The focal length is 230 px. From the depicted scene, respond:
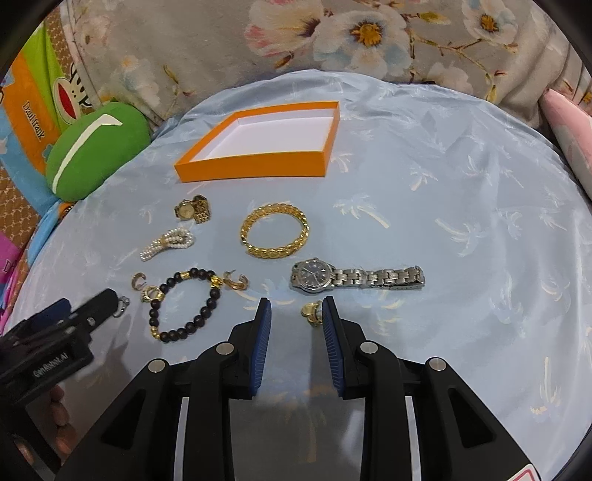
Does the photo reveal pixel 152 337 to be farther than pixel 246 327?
Yes

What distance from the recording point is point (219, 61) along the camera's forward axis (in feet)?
1.256

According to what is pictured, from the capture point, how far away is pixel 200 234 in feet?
0.690

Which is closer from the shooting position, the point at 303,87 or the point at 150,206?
the point at 150,206

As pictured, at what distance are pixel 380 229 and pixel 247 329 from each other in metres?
0.135

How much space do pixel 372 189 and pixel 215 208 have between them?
166 millimetres

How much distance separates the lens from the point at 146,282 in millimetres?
180

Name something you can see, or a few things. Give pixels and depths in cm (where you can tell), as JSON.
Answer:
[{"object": "gold chain bangle", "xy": [274, 232]}, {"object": "knotted pearl strand", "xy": [167, 242]}, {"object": "blue palm-print bed sheet", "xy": [462, 207], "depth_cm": 18.0}, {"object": "steel wristwatch", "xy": [355, 278], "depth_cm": 14.9}, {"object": "small gold watch", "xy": [192, 210], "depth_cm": 22.6}, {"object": "small gold ring", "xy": [311, 313]}]

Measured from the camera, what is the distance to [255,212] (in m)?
0.207

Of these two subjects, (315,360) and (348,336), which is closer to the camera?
(348,336)

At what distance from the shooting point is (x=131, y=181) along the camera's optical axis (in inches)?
13.87

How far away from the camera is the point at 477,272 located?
0.444ft

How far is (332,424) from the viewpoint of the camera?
3.73 inches

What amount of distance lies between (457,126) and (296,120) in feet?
0.941

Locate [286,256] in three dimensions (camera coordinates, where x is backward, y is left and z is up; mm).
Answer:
(-177, 9, -6)

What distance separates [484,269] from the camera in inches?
5.33

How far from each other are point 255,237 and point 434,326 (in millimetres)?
156

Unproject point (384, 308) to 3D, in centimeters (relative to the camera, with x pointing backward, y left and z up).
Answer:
(-13.6, -5.6, -3.8)
